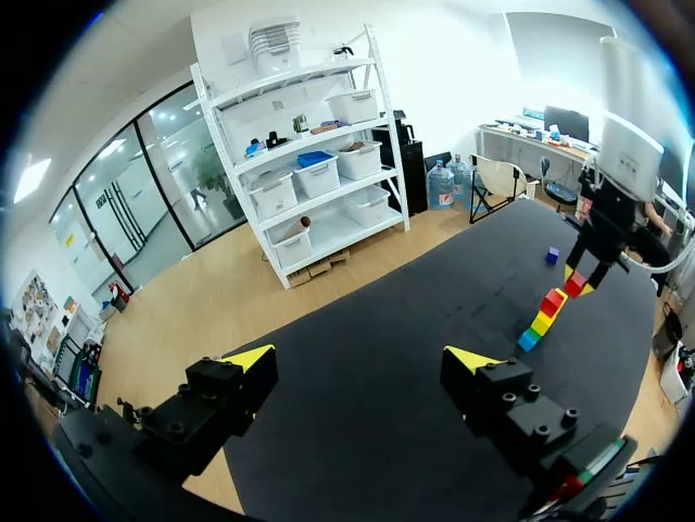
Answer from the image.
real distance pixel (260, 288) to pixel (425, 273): 1.55 meters.
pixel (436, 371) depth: 0.35 meters.
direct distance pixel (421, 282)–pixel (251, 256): 2.03 meters.
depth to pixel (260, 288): 1.74 meters.
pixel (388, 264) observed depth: 1.67 meters.
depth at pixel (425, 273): 0.53 meters.
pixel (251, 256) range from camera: 2.13 meters.
